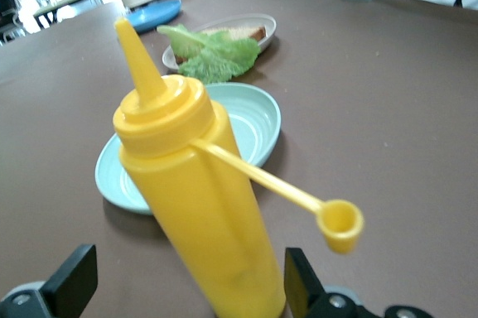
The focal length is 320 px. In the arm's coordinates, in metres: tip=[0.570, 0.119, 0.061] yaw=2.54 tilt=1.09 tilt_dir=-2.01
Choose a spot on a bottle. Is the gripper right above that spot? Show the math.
Bottle: at (196, 218)
Where the gripper would land: (193, 253)
Gap right in the picture: about 0.018 m
Gap up in the picture: about -0.017 m (measured parallel to the ground, though from here the point appears above the landing spot)
Picture right, in the arm's axes = (cos(yaw), sin(yaw)) = (cos(2.54), sin(2.54)) = (-0.824, 0.566)
Picture up, in the arm's axes = (-sin(yaw), cos(yaw)) = (-0.566, -0.824)
Move = gap right * picture right + gap up * picture up = 0.018 * (-0.824, 0.566) + (-0.017) * (-0.566, -0.824) = (-0.005, 0.024) m
Target = tip + move = (0.570, 0.119) + (-0.005, 0.024) = (0.565, 0.143) m
Distance to move = sqrt((-0.005)^2 + 0.024^2) = 0.025 m
Lined up (within 0.02 m)? 0.025 >= 0.02, so no
